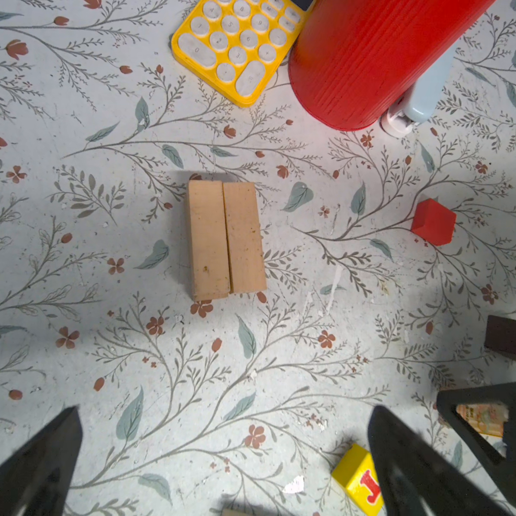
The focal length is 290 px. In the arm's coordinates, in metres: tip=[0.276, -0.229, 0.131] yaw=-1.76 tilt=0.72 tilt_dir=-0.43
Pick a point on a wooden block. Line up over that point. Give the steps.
Wooden block: pixel (248, 278)
Going straight down, the gripper lands at: (186, 374)
Error right in the image ≈ 0.038 m
Error up in the image ≈ 0.061 m
Image right, in the arm's axes = (cos(yaw), sin(yaw)) = (cos(-1.76), sin(-1.76)) = (-0.188, -0.982)
Image up, in the arm's axes = (-sin(yaw), cos(yaw)) = (0.982, -0.188)
Move = error right * image right + error up * image up = 0.038 * (-0.188, -0.982) + 0.061 * (0.982, -0.188) = (0.053, -0.049) m
New position = tip + move = (0.276, -0.229) + (0.053, -0.049) = (0.329, -0.278) m
Distance to move = sqrt(0.053^2 + (-0.049)^2) = 0.072 m
Already lined up (within 0.02 m)? 0.072 >= 0.02, so no
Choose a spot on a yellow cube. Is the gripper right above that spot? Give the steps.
Yellow cube: pixel (354, 474)
Going straight down, the gripper lands at: (186, 374)
Error right in the image ≈ 0.117 m
Error up in the image ≈ -0.063 m
Image right, in the arm's axes = (cos(yaw), sin(yaw)) = (cos(-1.76), sin(-1.76)) = (-0.188, -0.982)
Image up, in the arm's axes = (-sin(yaw), cos(yaw)) = (0.982, -0.188)
Move = error right * image right + error up * image up = 0.117 * (-0.188, -0.982) + (-0.063) * (0.982, -0.188) = (-0.084, -0.103) m
New position = tip + move = (0.276, -0.229) + (-0.084, -0.103) = (0.192, -0.332) m
Distance to move = sqrt((-0.084)^2 + (-0.103)^2) = 0.133 m
Lined up (within 0.02 m)? 0.133 >= 0.02, so no
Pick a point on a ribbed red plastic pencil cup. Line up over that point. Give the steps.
Ribbed red plastic pencil cup: pixel (366, 47)
Going straight down, the gripper lands at: (186, 374)
Error right in the image ≈ 0.113 m
Error up in the image ≈ 0.210 m
Image right, in the arm's axes = (cos(yaw), sin(yaw)) = (cos(-1.76), sin(-1.76)) = (-0.188, -0.982)
Image up, in the arm's axes = (-sin(yaw), cos(yaw)) = (0.982, -0.188)
Move = error right * image right + error up * image up = 0.113 * (-0.188, -0.982) + 0.210 * (0.982, -0.188) = (0.185, -0.150) m
New position = tip + move = (0.276, -0.229) + (0.185, -0.150) = (0.461, -0.379) m
Distance to move = sqrt(0.185^2 + (-0.150)^2) = 0.238 m
Already lined up (within 0.02 m)? 0.238 >= 0.02, so no
